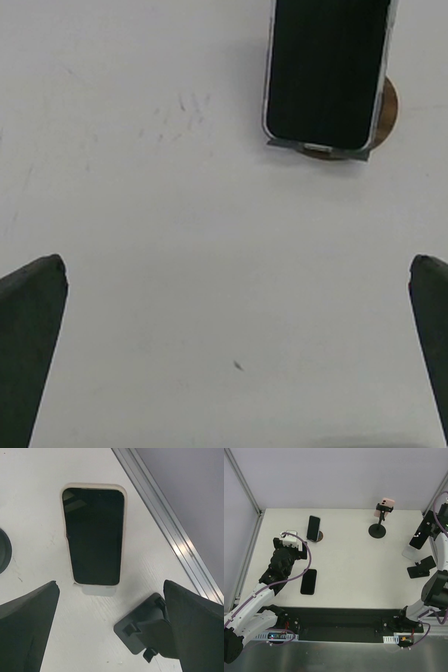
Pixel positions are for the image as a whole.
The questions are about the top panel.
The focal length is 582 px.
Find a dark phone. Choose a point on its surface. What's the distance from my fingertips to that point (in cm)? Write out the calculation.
Where the fingertips would meet: pixel (236, 269), depth ≈ 14.9 cm
Dark phone: pixel (334, 17), depth ≈ 35.2 cm
Ahead = object depth − fingertip depth = 35.2 − 14.9 = 20.3 cm
Right of the fingertips ≈ 5.8 cm
Down from the fingertips ≈ -13.0 cm
Distance = √(ahead² + right² + down²) = √(20.3² + 5.8² + (-13.0)²) = 24.8 cm
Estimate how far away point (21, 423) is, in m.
0.120
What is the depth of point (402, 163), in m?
0.406
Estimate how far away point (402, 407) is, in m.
0.329
